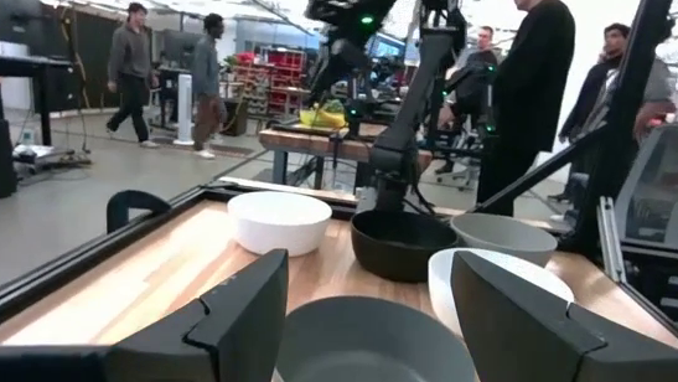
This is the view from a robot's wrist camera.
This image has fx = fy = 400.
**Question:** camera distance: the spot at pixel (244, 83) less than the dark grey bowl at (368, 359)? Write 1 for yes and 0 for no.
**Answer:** 0

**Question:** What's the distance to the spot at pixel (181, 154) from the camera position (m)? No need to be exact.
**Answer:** 4.68 metres from the camera.

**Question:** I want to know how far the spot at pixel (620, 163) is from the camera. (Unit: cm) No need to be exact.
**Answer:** Around 68 centimetres.

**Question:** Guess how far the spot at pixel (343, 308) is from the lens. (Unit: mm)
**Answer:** Approximately 400 millimetres.

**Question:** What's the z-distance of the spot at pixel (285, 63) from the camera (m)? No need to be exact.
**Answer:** Its depth is about 4.77 metres.

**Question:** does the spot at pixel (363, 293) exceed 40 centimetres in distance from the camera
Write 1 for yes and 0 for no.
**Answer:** 1

